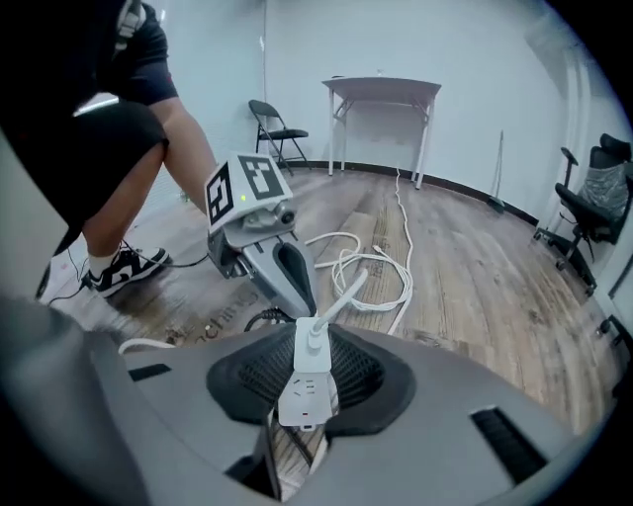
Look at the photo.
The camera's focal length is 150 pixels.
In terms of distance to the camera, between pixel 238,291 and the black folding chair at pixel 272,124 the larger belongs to the black folding chair at pixel 272,124.
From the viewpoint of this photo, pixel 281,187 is 18 cm away.
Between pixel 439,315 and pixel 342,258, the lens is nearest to pixel 439,315.
